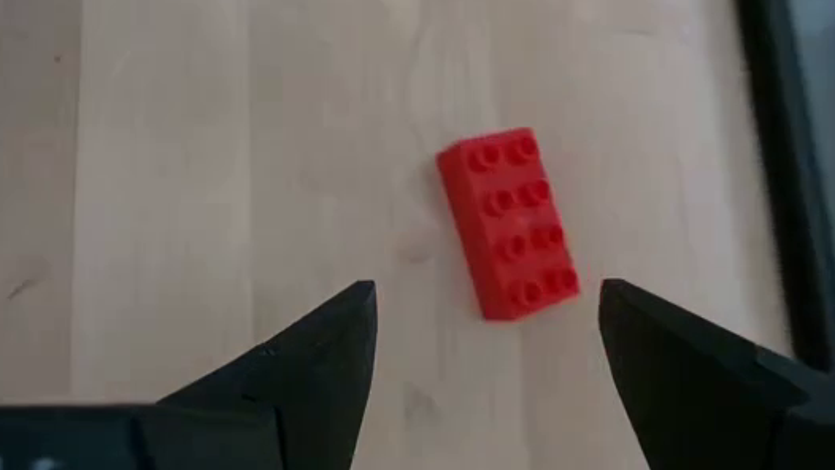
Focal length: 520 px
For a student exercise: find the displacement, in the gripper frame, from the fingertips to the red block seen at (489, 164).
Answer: 0.6 cm right / 1.2 cm up / 6.6 cm forward
